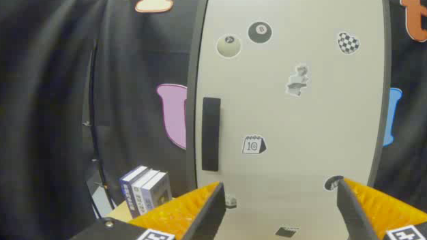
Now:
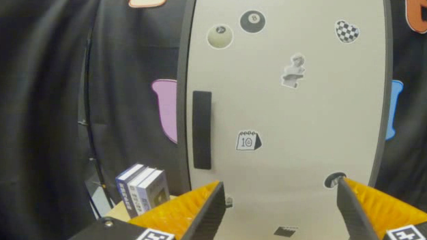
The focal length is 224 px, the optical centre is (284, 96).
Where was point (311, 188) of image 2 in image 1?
[311, 190]
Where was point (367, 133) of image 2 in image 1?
[366, 139]
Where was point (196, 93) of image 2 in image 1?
[205, 100]
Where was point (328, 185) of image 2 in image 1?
[328, 187]
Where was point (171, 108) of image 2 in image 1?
[176, 112]
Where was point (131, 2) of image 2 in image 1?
[138, 6]
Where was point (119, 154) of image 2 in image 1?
[122, 155]
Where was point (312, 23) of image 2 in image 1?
[316, 34]
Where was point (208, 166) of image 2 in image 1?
[215, 168]
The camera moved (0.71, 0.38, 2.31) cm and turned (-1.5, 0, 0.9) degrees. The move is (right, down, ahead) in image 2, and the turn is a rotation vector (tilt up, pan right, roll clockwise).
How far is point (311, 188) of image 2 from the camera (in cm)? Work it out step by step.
In image 1: (311, 190)
Lens distortion: too large to triangulate
Depth ~ 37.9 cm
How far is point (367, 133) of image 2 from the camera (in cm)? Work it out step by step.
In image 1: (366, 139)
Lens distortion: too large to triangulate
Depth ~ 37.6 cm
